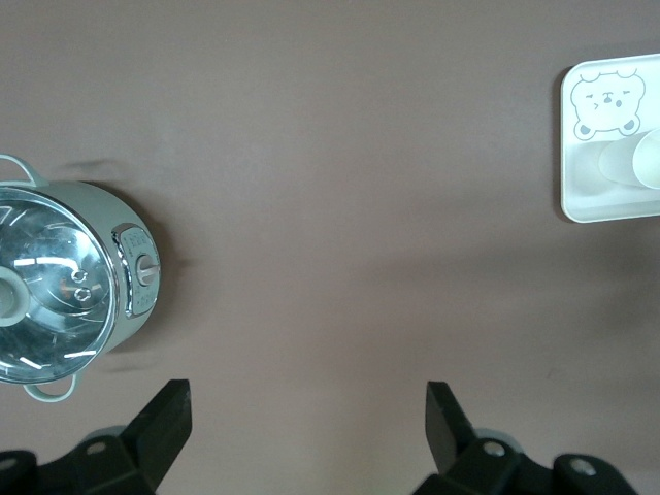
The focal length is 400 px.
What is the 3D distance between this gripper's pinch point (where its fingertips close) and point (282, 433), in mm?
542

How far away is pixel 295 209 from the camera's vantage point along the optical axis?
585 mm

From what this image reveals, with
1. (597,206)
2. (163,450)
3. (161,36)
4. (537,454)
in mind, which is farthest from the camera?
(537,454)

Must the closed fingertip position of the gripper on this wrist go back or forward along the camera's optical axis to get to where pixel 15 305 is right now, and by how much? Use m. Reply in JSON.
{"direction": "forward", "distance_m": 0.279}

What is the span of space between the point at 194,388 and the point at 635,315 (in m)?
0.700

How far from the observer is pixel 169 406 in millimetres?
133

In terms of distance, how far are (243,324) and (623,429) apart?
63.5cm

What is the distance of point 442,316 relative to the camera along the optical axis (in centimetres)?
61.2

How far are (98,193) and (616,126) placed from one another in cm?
72.2

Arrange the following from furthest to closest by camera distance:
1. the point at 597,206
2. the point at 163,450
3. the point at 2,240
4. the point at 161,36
1. the point at 597,206
2. the point at 161,36
3. the point at 2,240
4. the point at 163,450

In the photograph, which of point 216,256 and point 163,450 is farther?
point 216,256

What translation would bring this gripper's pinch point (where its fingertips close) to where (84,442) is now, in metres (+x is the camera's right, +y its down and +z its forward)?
(-0.057, -0.011, -0.057)

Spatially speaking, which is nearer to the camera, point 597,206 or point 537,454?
point 597,206

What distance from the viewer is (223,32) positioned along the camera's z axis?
21.35 inches

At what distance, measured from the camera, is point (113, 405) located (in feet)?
2.101

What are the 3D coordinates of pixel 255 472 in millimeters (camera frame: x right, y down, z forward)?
(-130, 367, 660)

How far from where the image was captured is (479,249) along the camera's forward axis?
59.5cm

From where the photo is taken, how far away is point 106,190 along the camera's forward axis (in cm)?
58.0

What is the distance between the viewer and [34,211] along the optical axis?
0.505m

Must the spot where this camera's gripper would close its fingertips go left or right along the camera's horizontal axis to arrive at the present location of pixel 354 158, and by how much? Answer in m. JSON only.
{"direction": "right", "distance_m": 0.040}

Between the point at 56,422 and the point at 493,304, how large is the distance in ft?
2.378

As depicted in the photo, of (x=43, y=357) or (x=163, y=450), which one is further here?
(x=43, y=357)

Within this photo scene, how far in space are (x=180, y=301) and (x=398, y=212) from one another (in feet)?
1.165

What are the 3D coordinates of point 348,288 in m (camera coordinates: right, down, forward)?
(0.022, 0.055, 0.605)

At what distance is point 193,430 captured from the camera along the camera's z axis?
0.648 metres

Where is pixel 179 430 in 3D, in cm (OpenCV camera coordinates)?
(-5.6, 6.5, 14.4)

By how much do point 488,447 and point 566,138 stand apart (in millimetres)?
582
